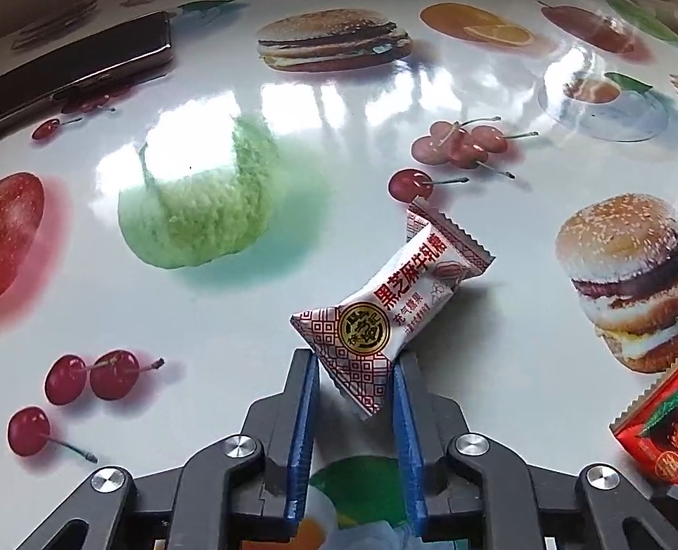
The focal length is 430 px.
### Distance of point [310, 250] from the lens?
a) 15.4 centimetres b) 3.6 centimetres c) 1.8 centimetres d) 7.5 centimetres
a) 15.4 centimetres

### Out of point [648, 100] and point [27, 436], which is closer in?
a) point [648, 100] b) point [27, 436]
b) point [27, 436]

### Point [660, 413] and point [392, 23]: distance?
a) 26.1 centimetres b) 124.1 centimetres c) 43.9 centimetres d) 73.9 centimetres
a) 26.1 centimetres

